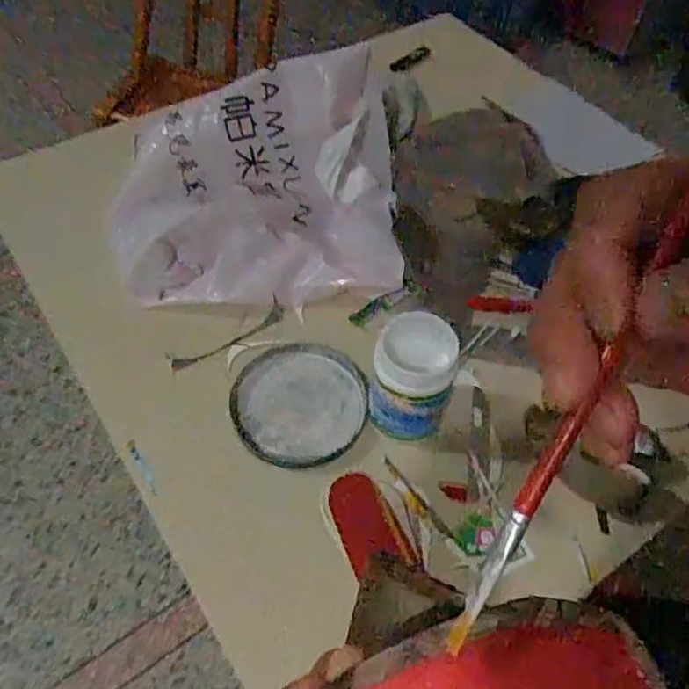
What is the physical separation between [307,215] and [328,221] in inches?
0.96

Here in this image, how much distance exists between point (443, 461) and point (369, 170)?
346 millimetres

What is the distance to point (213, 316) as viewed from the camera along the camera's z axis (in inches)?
25.33

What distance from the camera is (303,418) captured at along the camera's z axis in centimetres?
58.4

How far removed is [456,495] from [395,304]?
0.688ft

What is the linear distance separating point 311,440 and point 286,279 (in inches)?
7.18

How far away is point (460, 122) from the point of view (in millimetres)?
810

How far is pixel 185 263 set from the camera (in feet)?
2.153

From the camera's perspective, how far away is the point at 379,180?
72.1 centimetres

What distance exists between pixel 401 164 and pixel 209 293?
0.270m

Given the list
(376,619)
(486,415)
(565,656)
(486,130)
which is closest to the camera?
(565,656)

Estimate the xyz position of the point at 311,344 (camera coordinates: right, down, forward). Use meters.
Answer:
(-0.033, 0.000, 0.632)

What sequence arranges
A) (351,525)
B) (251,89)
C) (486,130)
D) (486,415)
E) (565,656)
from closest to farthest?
1. (565,656)
2. (351,525)
3. (486,415)
4. (251,89)
5. (486,130)

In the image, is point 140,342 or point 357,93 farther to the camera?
point 357,93

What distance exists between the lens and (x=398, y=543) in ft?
1.691

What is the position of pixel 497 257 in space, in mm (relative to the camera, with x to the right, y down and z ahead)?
(172, -98, 701)

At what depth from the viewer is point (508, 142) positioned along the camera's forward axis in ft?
2.654

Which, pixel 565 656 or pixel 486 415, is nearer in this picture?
pixel 565 656

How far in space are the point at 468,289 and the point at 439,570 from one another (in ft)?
0.997

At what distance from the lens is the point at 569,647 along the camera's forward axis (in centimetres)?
20.5

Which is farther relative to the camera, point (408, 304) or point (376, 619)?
point (408, 304)

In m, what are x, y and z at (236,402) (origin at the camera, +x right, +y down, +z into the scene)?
(-0.102, 0.055, 0.589)

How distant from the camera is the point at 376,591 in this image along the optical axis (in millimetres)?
494
